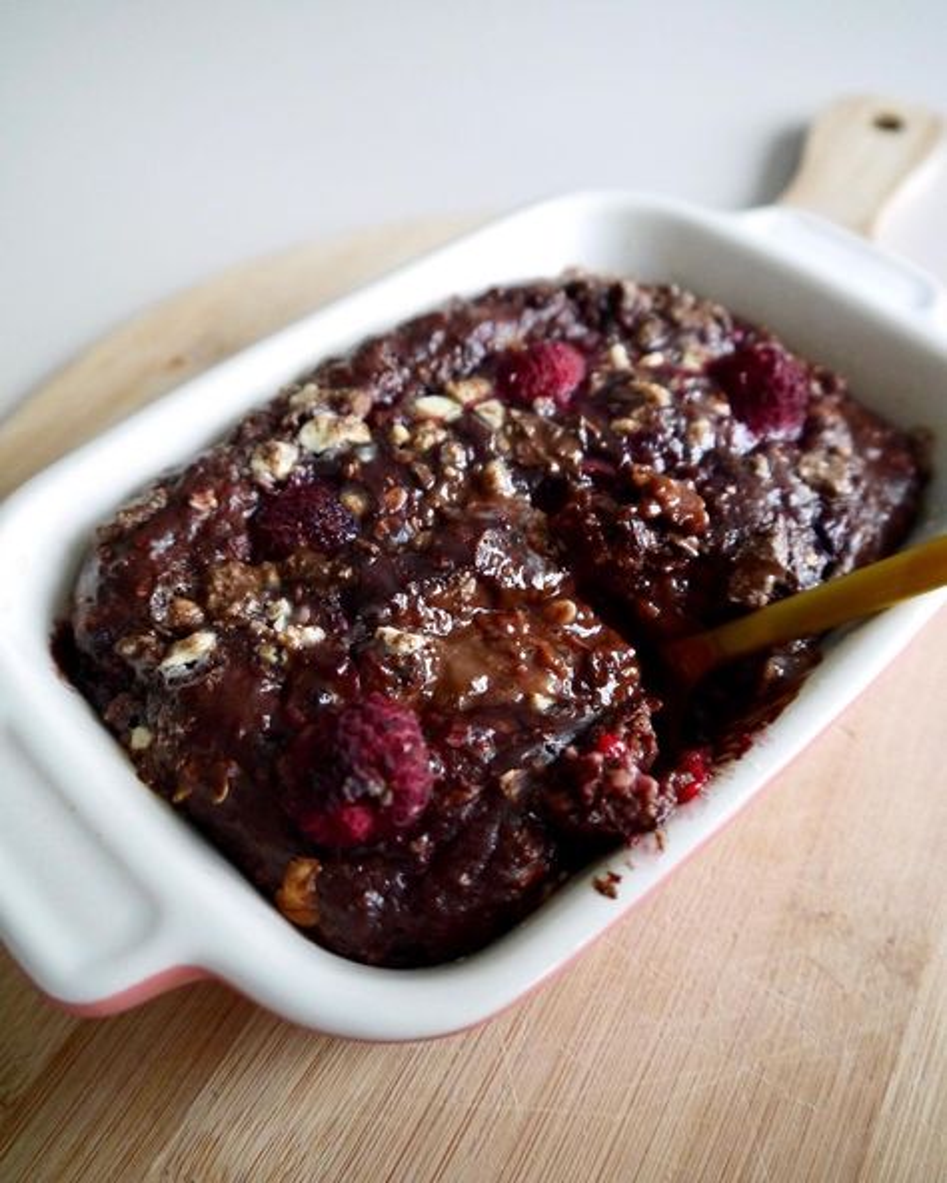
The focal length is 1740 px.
Question: Quick one: is the chocolate baked oats at (474, 600) under 18 centimeters wide? Yes or no?
Answer: Yes

Question: Let's figure out how wide the raspberry at (358, 774) is.
Answer: 1.8 centimeters

Question: What is the length of the chopped nut at (332, 432) at its widest or tallest, whichever is longer?
Answer: 1.1 centimeters

